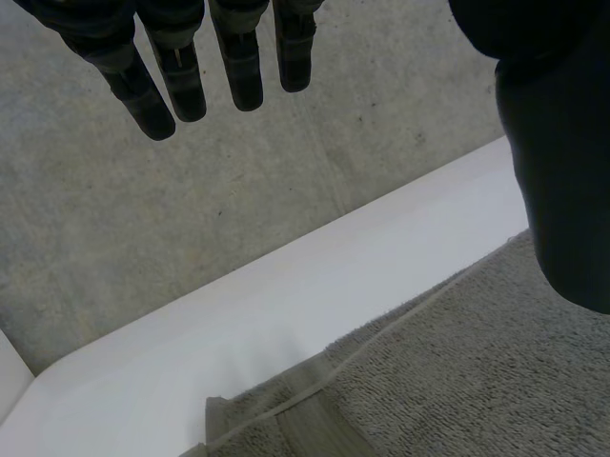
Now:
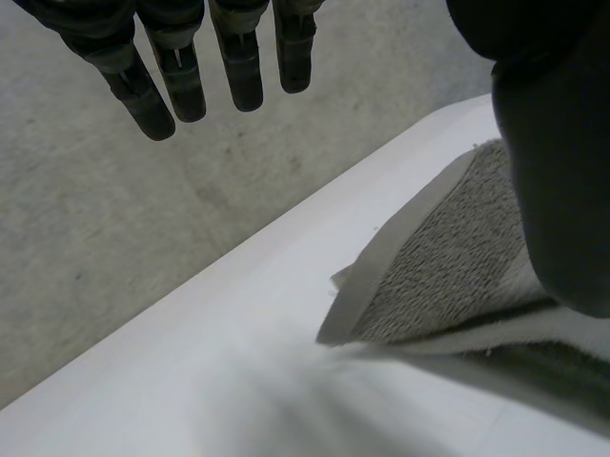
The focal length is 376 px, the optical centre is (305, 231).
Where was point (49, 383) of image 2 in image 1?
[189, 298]
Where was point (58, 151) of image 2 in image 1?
[221, 101]
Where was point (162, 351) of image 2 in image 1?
[297, 283]
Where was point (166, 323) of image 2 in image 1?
[294, 263]
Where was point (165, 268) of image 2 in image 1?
[290, 219]
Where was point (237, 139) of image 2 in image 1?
[370, 108]
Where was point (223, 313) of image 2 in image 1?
[354, 259]
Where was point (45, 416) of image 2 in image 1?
[194, 319]
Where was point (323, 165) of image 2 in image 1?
[446, 144]
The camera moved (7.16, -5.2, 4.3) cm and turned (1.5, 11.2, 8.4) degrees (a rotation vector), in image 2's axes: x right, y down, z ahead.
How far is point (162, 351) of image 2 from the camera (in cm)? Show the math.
Match in image 1: (297, 283)
Lens distortion: small
With the camera's turn undone = (297, 283) rotated by (-1.5, -11.2, -8.4) degrees = (231, 300)
Shift in x = 231 − 162 = 69 px
Pixels from centre = 231 − 305 = -74 px
Depth = (focal length × move right − pixels from centre × move ahead) ÷ shift = (376 × 7.16 − (-74) × 4.3) ÷ 69 = (2692.16 − (-318.2)) ÷ 69 = 3010.36 ÷ 69 = 43.6 cm
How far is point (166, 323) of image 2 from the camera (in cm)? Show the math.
Match in image 1: (294, 263)
Lens distortion: small
With the camera's turn undone = (294, 263) rotated by (-1.5, -11.2, -8.4) degrees = (225, 281)
Shift in x = 225 − 166 = 59 px
Pixels from centre = 225 − 305 = -80 px
Depth = (focal length × move right − pixels from centre × move ahead) ÷ shift = (376 × 7.16 − (-80) × 4.3) ÷ 59 = (2692.16 − (-344)) ÷ 59 = 3036.16 ÷ 59 = 51.5 cm
